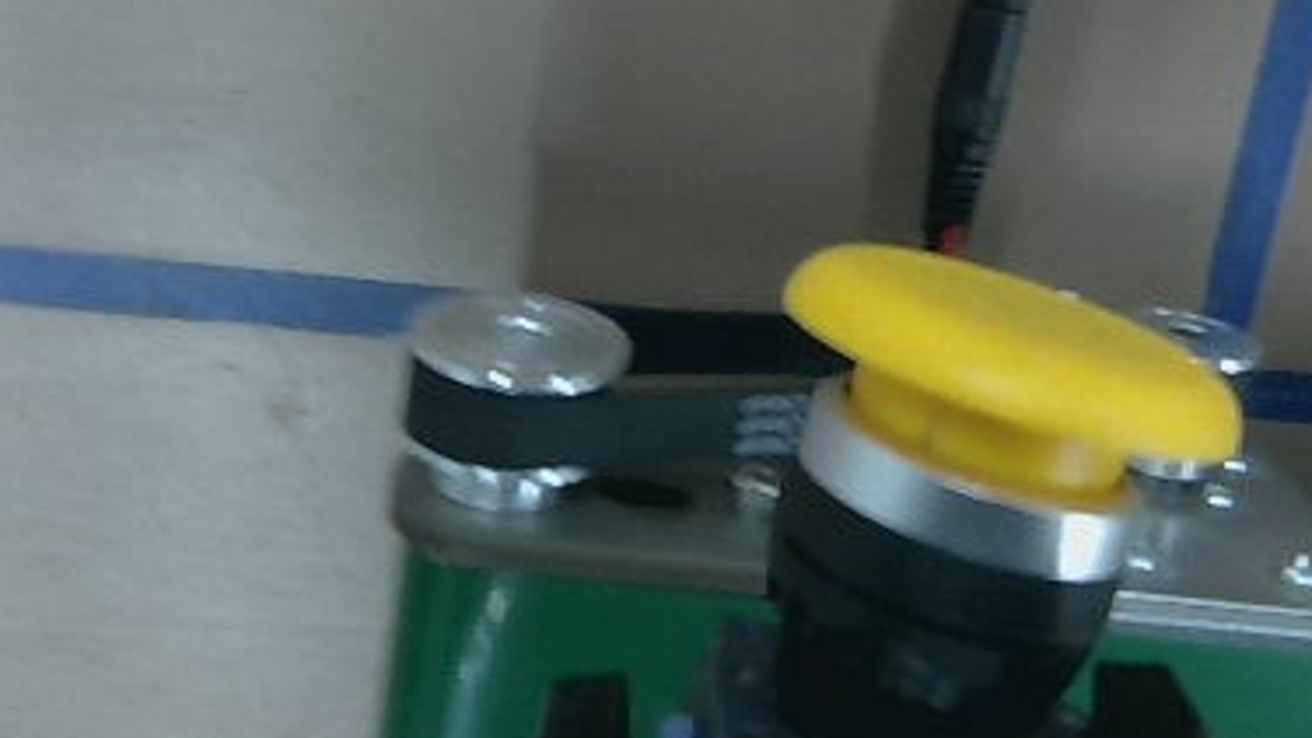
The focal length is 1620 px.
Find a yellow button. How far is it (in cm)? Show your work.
Position in the image: (1012, 386)
Opposite edges: (787, 305), (1215, 460)
Size in the image = √((1215 - 787)² + (460 - 305)²) = 455 px
Real size ≈ 4.2 cm
Distance = focal length · real size / size in the image = 1620 · 4.2 / 455 = 15.0 cm
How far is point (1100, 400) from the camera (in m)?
0.141
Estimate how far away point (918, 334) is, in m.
0.146
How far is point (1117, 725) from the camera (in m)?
0.145
